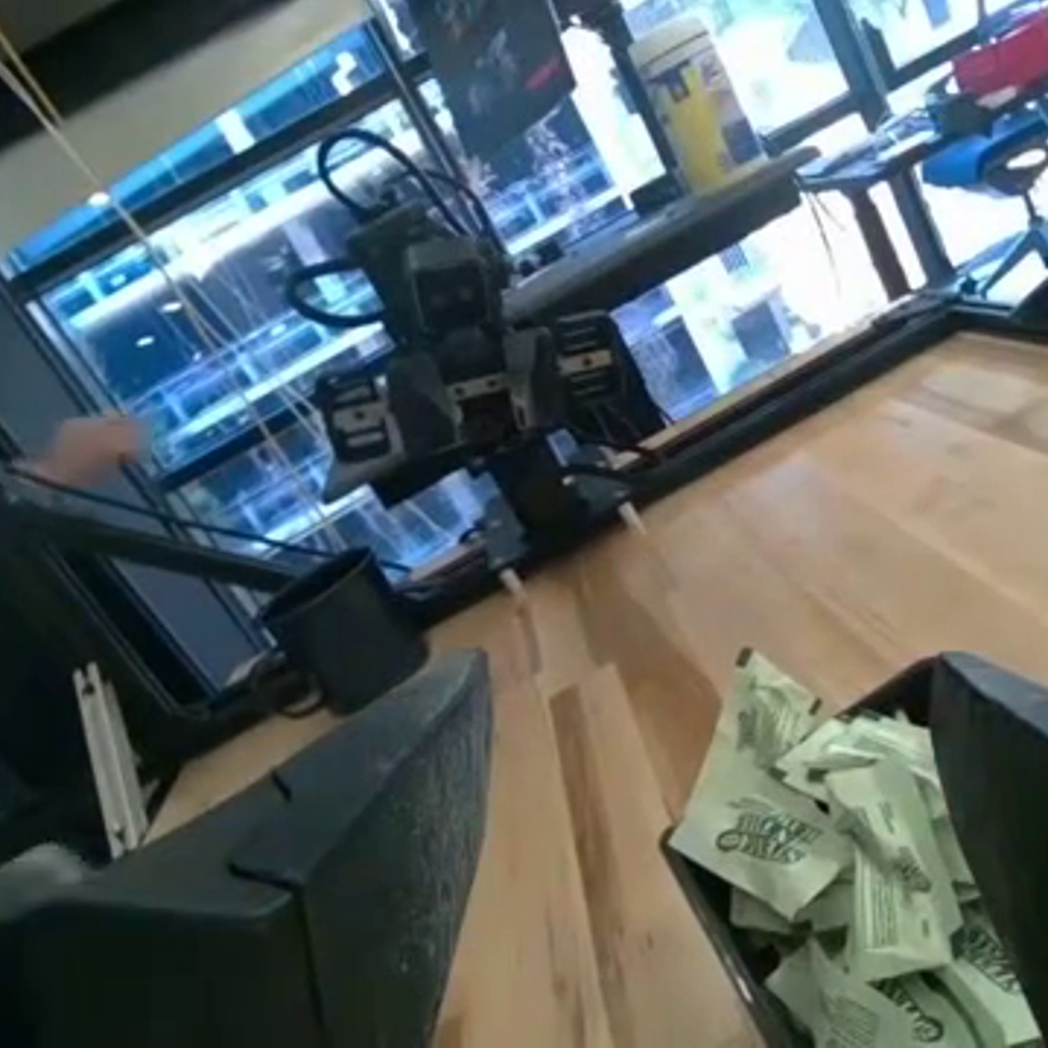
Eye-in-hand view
the pale sachet at (x=757, y=833) measured width	35mm.
the pale sachet at (x=757, y=833) depth estimate	289mm.
the black basket at (x=751, y=958) distance to camera	264mm.
